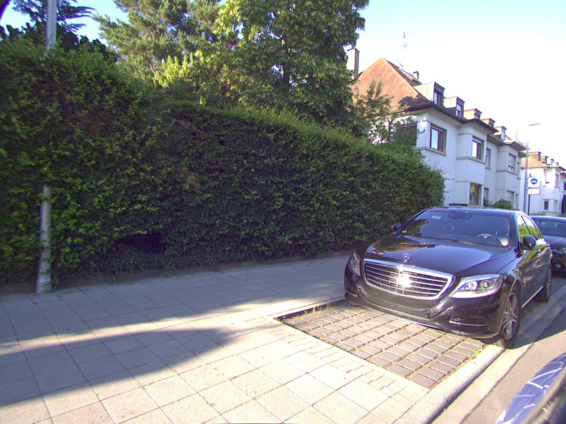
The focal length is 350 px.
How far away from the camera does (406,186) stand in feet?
37.4

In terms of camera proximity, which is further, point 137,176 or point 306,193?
point 306,193

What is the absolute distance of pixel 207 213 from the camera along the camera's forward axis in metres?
6.60

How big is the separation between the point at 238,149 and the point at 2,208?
373 cm

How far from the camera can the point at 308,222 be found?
8221 mm

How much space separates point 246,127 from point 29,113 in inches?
139

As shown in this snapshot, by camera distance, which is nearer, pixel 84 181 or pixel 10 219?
pixel 10 219

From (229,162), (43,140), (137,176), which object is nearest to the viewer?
(43,140)

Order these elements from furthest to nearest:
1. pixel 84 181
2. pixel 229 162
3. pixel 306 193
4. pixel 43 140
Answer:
pixel 306 193
pixel 229 162
pixel 84 181
pixel 43 140

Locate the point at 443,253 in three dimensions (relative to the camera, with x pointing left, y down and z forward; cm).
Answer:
(-187, 47, 428)

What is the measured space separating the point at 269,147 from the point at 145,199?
2.66 metres

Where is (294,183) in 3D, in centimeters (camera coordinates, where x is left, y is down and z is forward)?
(-24, -59, 754)

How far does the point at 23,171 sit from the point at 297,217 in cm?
512

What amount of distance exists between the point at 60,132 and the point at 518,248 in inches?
242

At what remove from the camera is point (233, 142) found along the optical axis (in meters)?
6.40

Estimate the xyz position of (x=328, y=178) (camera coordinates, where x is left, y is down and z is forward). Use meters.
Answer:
(-1.06, -0.76, 8.39)

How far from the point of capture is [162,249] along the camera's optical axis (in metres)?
6.23

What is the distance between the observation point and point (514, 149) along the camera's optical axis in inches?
1215

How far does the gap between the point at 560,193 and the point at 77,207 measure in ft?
181

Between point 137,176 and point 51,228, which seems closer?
point 51,228

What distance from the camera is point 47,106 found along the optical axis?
428 centimetres

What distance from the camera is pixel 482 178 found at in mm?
25200

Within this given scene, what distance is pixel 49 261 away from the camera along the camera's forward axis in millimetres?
4492
